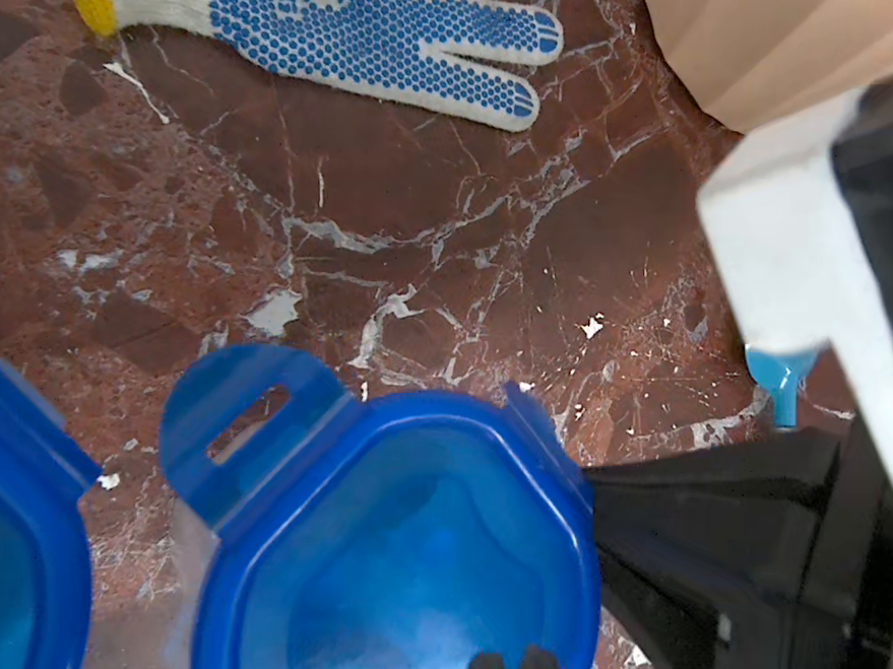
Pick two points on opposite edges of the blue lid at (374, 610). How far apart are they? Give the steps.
Physical span: about 8.3 cm
Edges: (196, 624), (597, 594)
Apparent span = sqrt((597 - 196)^2 + (624 - 594)^2) = 402 px
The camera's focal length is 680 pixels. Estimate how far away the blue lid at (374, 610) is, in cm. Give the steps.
Depth = focal length * physical span / apparent span = 680 * 8.3 / 402 = 14.0 cm
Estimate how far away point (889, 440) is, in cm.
9.8
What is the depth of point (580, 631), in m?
0.154
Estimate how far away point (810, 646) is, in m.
0.122
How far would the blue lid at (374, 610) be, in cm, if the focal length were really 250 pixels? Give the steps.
Depth = focal length * physical span / apparent span = 250 * 8.3 / 402 = 5.2 cm
